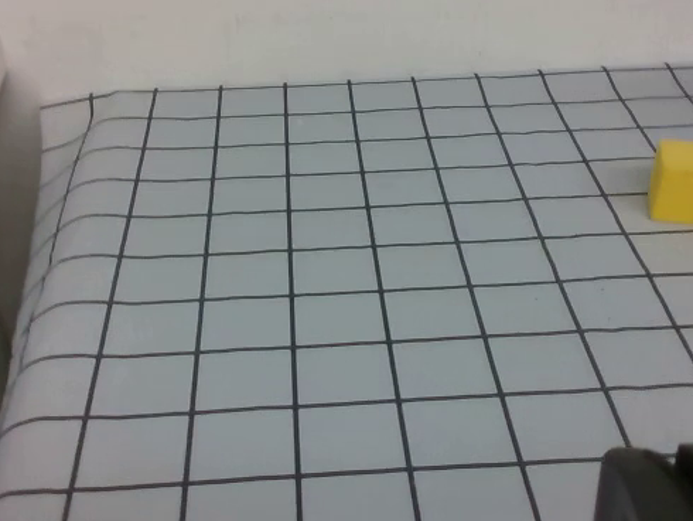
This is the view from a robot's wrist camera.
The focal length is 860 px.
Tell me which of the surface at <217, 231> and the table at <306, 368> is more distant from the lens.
the surface at <217, 231>
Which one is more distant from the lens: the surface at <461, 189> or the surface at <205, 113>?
the surface at <205, 113>
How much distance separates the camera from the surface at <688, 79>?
28.4 inches
